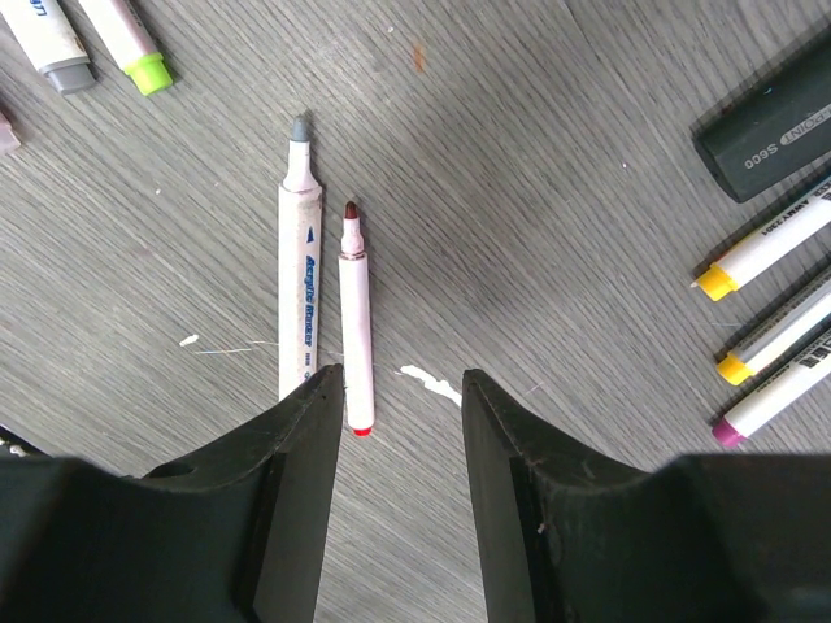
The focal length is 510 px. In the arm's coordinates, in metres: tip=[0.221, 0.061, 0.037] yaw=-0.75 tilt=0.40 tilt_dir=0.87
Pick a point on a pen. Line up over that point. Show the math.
Pen: at (353, 262)
Going straight down, the gripper lands at: (404, 329)
Offset right in the image ≈ -0.015 m
Offset up in the image ≈ 0.027 m
Image right, in the arm's axes = (cos(yaw), sin(yaw)) = (cos(-0.75), sin(-0.75)) = (0.732, -0.682)
Image up, in the arm's axes = (-sin(yaw), cos(yaw)) = (0.682, 0.732)
Move = offset right · image right + offset up · image up = -0.015 · (0.732, -0.682) + 0.027 · (0.682, 0.732) = (0.007, 0.030) m
New position = tip + move = (0.221, 0.061) + (0.007, 0.030) = (0.228, 0.091) m
Distance to move = √(0.007² + 0.030²) = 0.031 m
Lined up already (within 0.02 m)? 0.031 ≥ 0.02, so no
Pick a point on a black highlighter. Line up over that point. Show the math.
Black highlighter: at (777, 130)
Going straight down, the gripper lands at: (404, 329)
Offset right in the image ≈ 0.096 m
Offset up in the image ≈ 0.067 m
Image right, in the arm's axes = (cos(yaw), sin(yaw)) = (cos(-0.75), sin(-0.75)) = (0.732, -0.682)
Image up, in the arm's axes = (-sin(yaw), cos(yaw)) = (0.682, 0.732)
Move = offset right · image right + offset up · image up = 0.096 · (0.732, -0.682) + 0.067 · (0.682, 0.732) = (0.116, -0.016) m
New position = tip + move = (0.221, 0.061) + (0.116, -0.016) = (0.337, 0.045) m
Distance to move = √(0.116² + (-0.016)²) = 0.117 m
Lined up already (within 0.02 m)? 0.117 ≥ 0.02, so no
